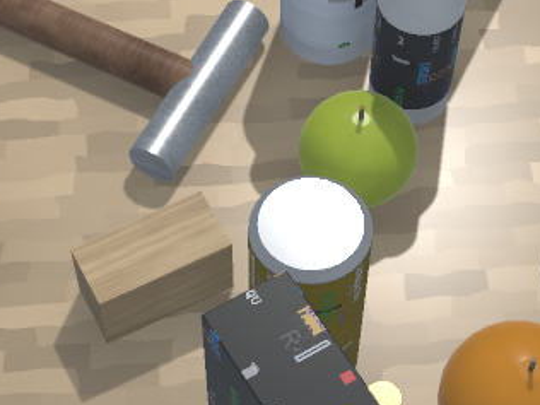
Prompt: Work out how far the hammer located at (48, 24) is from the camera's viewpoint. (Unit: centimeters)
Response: 83.4 centimetres

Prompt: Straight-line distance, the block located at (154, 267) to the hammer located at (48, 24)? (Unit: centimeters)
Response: 17.7 centimetres

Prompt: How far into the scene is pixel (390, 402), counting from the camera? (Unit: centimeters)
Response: 74.2 centimetres

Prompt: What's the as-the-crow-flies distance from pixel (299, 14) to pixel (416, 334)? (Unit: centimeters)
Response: 18.6 centimetres

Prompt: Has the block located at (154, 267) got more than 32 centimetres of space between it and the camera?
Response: yes

